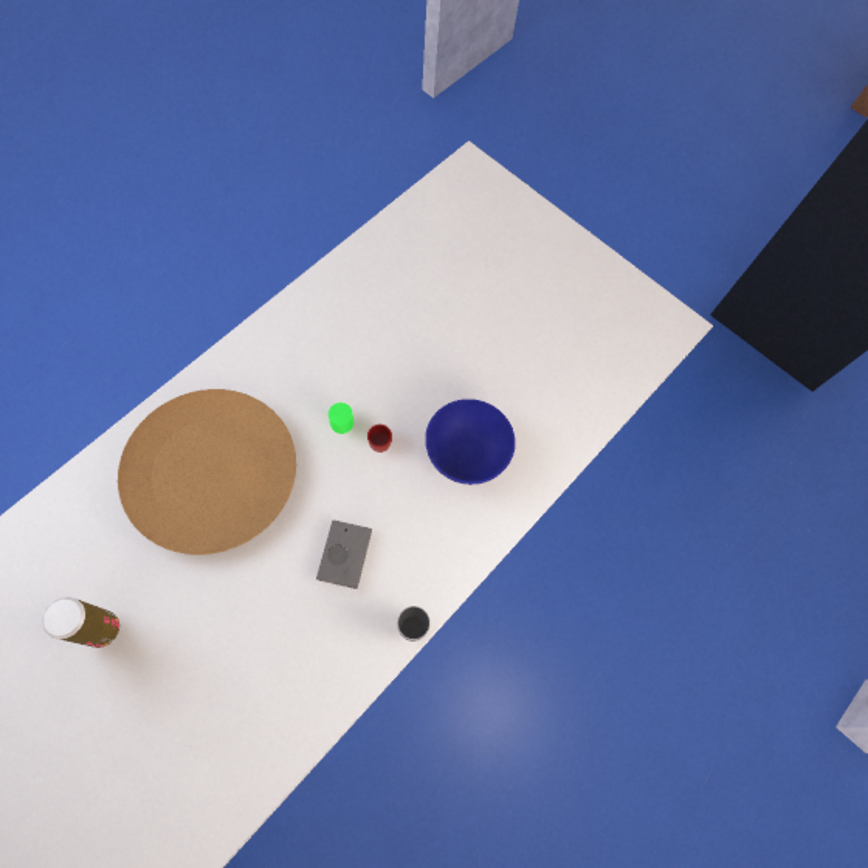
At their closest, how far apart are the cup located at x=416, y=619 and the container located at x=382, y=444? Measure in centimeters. 26.0
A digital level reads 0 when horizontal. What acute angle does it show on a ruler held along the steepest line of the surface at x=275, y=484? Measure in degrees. 23
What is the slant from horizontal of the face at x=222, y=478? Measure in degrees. 0
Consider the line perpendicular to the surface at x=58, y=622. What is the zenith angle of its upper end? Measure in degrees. 0
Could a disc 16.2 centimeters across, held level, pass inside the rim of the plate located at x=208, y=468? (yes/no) Yes.
